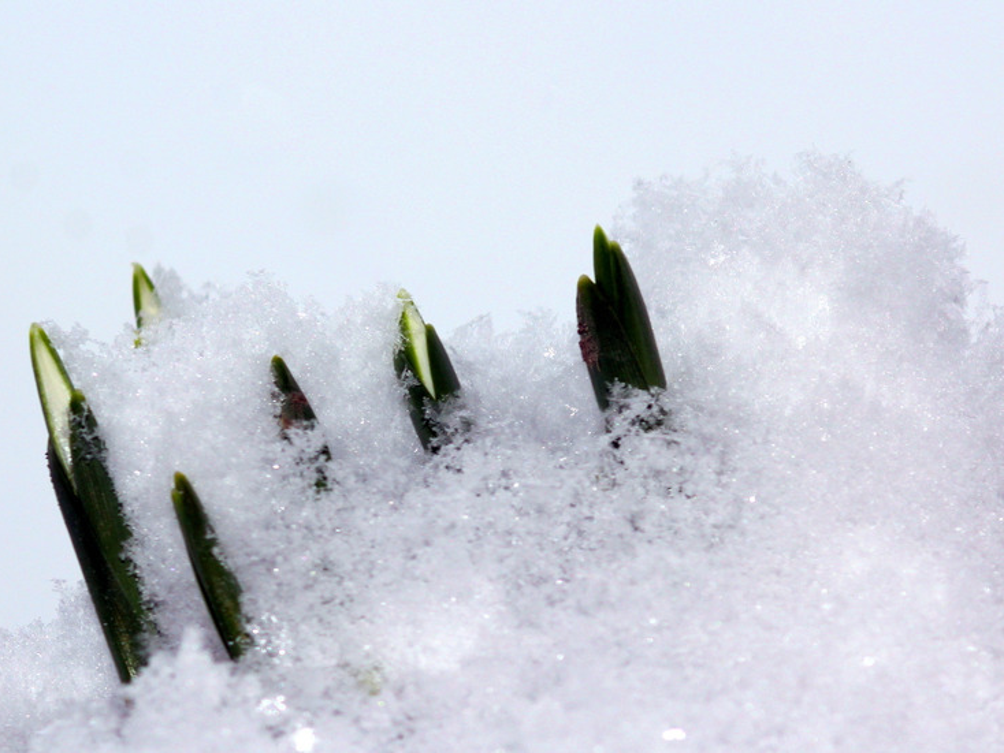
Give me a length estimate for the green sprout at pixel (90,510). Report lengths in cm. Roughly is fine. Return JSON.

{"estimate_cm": 5}

